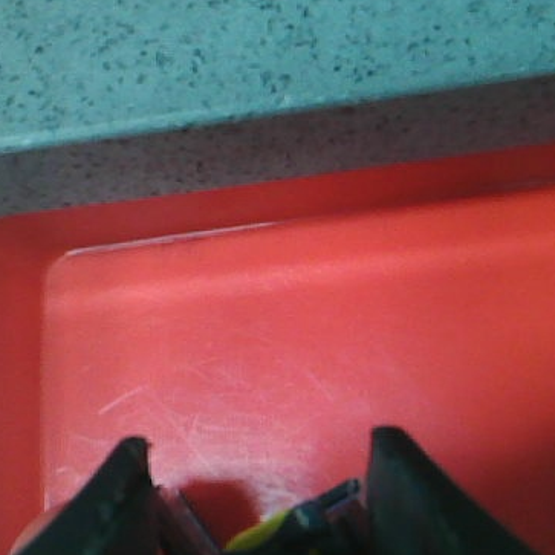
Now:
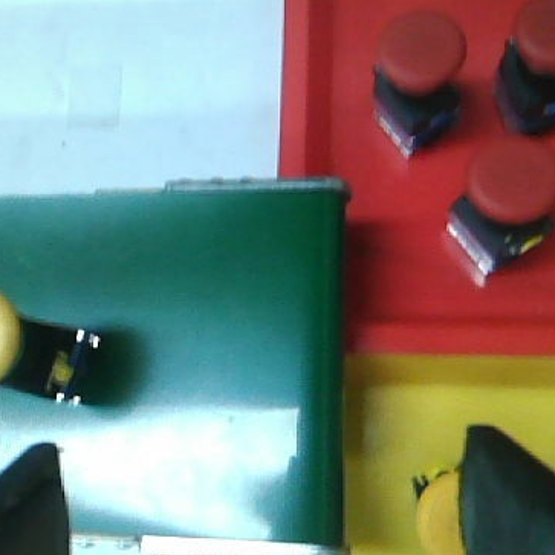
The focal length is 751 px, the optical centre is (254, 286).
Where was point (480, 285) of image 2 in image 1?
out of view
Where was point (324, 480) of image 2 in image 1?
out of view
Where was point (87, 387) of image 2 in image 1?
out of view
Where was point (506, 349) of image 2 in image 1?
out of view
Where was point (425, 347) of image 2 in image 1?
out of view
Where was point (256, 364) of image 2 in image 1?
out of view
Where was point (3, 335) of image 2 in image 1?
out of view
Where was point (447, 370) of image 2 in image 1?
out of view
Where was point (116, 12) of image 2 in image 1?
out of view
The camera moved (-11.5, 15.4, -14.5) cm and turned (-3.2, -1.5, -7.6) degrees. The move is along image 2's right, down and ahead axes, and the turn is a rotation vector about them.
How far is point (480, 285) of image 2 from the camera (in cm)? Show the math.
Same point in image 1: out of view, so can't triangulate
Estimated depth ≈ 36.4 cm
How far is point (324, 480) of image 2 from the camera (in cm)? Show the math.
Same point in image 1: out of view, so can't triangulate
Estimated depth ≈ 29.1 cm
